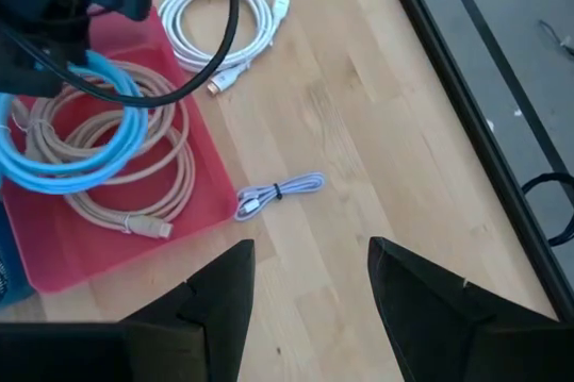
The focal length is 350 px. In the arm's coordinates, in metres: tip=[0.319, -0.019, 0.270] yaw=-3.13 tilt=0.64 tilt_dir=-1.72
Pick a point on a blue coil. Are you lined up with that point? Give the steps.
Blue coil: at (64, 143)
Where the gripper would land if lowered straight down: (257, 277)
Offset right in the image ≈ -0.196 m
Offset up in the image ≈ 0.123 m
Image right, in the arm's axes = (cos(yaw), sin(yaw)) = (cos(-3.13), sin(-3.13)) = (-1.000, -0.012)
Image up, in the arm's axes = (-sin(yaw), cos(yaw)) = (0.012, -1.000)
Move = offset right × image right + offset up × image up = -0.196 × (-1.000, -0.012) + 0.123 × (0.012, -1.000) = (0.197, -0.121) m
New position = tip + move = (0.319, -0.019) + (0.197, -0.121) = (0.516, -0.140) m
Distance to move = √(0.197² + (-0.121)²) = 0.231 m
Lined up (within 0.02 m)? 0.231 ≥ 0.02, so no
